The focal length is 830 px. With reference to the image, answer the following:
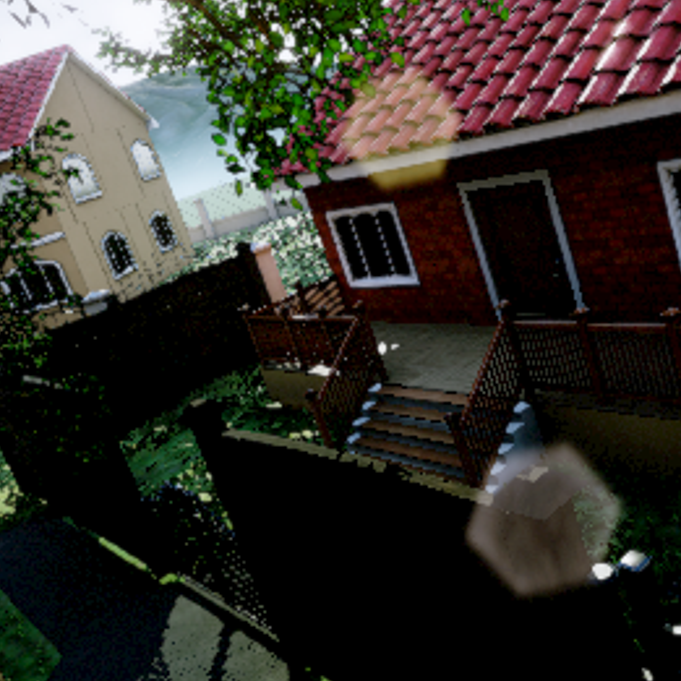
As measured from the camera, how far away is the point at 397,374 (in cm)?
1186

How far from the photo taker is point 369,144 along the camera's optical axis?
40.5 ft

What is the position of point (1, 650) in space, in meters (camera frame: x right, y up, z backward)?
(-3.75, -3.49, -10.43)

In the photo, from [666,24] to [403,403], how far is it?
5.68m

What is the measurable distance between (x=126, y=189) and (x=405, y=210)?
78.0 feet

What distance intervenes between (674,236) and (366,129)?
17.1 feet

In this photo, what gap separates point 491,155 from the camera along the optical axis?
36.0 feet

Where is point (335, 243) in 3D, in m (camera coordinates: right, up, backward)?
(0.01, 1.78, -15.03)

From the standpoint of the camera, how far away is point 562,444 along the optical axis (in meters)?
9.23

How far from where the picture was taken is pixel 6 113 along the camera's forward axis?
2977 cm

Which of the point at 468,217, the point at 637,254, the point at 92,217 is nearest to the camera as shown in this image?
the point at 637,254

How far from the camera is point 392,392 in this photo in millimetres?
11339

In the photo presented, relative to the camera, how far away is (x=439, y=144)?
1081cm

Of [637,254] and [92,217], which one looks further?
[92,217]

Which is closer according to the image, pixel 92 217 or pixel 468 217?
pixel 468 217

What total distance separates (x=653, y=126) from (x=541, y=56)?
2003 millimetres

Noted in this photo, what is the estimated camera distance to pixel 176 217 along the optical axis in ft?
126

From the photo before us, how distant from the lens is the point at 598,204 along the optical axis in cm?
987

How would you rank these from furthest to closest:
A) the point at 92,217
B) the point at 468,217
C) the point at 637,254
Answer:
the point at 92,217
the point at 468,217
the point at 637,254

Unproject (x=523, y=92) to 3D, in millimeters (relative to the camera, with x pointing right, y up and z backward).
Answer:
(2277, 3065, -9868)

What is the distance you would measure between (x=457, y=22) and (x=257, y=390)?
7.47 m

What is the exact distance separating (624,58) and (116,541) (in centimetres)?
878
